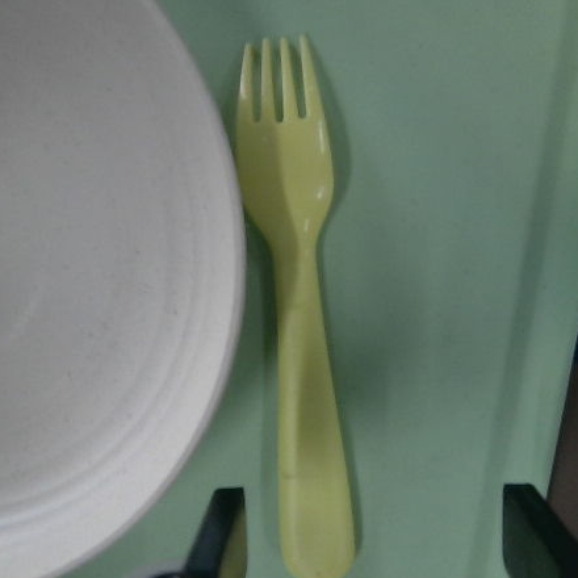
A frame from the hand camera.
Question: What is the projected distance from the fingertips to the rectangular mint-green tray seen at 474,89 along the approach direction? Give it in inches.
Answer: 0.7

Question: What is the projected distance from the fingertips to the fork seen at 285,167 along the approach direction? Give it in inches.
Answer: 0.8

Question: What is the projected distance from the fingertips to the plate seen at 75,220 along the approach direction? Give it in inches.
Answer: 0.8

Question: What lateral offset do the fingertips have to make up to be aligned with the rectangular mint-green tray? Give it in inches. Count right as positive.
Answer: 1.1

Question: What left-right and up-down translation of the end effector aligns it with the plate seen at 75,220, leaving depth alone? Give it in inches. Use signs: + is right and up.
Answer: -3.3, 3.0

